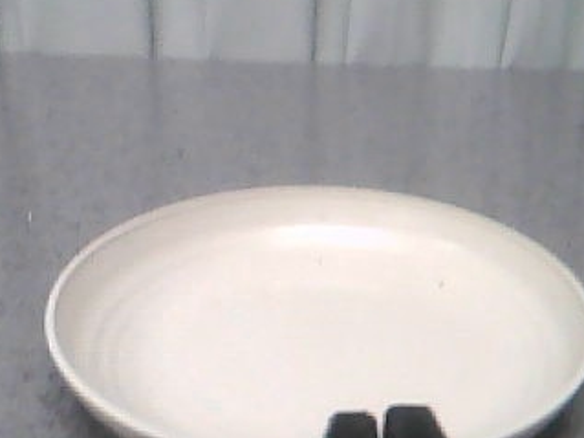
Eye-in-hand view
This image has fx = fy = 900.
**Question:** Am I right that pixel (205, 431) is closer to the camera than pixel (506, 242), or not?
**Answer:** Yes.

**Question:** Pixel (332, 209) — depth? Round it.
**Answer:** 16 inches.

**Question:** Is the camera closer to pixel (475, 299) than to pixel (129, 76)?
**Answer:** Yes.

**Question:** Work out how far pixel (129, 76) is from pixel (205, 431). Round it.
**Answer:** 18 inches.

**Question:** farther from camera: pixel (566, 50) or pixel (163, 273)?
**Answer:** Pixel (566, 50).

**Question:** Determine the distance from pixel (566, 50) to pixel (475, 299). Round it.
**Answer:** 18 inches.

